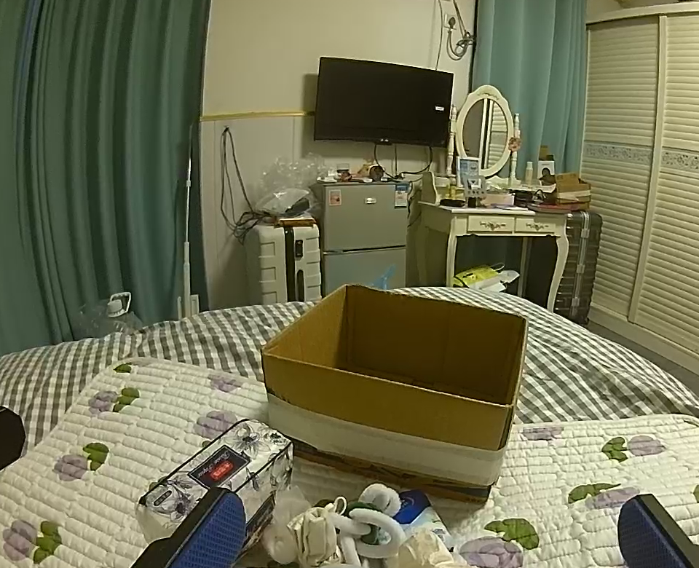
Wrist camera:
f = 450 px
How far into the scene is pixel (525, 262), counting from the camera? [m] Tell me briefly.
Around 2.51 meters.
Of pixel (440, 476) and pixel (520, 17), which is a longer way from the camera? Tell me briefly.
Pixel (520, 17), I'd say.
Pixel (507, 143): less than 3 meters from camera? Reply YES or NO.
YES
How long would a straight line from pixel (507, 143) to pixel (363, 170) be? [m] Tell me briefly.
0.87 meters or so.
